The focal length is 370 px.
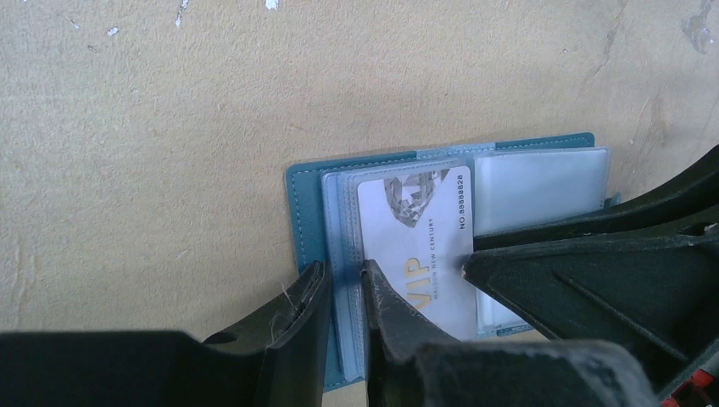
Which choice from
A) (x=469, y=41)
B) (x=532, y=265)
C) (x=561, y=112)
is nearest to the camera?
(x=532, y=265)

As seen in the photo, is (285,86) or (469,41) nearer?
(285,86)

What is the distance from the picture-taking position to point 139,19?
0.389 ft

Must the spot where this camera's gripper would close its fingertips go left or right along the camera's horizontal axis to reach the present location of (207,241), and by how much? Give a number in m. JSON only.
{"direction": "left", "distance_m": 0.052}

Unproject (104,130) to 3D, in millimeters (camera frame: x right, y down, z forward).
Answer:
(-86, -25, 120)

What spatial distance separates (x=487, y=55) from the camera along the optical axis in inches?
6.83

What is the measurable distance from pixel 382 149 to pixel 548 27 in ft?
0.367

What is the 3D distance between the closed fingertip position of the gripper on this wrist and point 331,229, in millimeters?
17

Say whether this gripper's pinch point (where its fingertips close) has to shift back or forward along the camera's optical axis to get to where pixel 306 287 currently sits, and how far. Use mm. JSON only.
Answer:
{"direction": "back", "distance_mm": 39}

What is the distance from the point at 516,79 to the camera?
0.183 m

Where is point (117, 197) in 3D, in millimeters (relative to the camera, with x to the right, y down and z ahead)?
(-85, -3, 124)

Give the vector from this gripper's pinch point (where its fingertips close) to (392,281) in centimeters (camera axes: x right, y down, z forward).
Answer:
(2.0, 0.7, 1.0)

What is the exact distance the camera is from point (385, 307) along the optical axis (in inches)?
3.64

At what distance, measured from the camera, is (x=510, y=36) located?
6.96 inches

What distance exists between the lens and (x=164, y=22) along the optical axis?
0.398ft

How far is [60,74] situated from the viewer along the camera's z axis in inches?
4.44

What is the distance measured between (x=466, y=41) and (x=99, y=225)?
0.167m

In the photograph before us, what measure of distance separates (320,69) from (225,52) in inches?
1.38

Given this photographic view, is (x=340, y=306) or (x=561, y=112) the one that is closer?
(x=340, y=306)

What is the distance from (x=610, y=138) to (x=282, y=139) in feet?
0.641

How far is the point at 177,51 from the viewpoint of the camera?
0.124 meters

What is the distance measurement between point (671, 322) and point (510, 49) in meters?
0.134

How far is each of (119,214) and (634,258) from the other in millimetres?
185

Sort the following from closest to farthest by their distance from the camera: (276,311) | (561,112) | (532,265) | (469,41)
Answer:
(276,311)
(532,265)
(469,41)
(561,112)

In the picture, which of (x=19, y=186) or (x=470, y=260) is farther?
(x=470, y=260)

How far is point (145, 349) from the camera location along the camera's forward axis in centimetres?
3.2

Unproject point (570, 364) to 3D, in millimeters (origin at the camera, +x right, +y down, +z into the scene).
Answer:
(18, 14, 31)
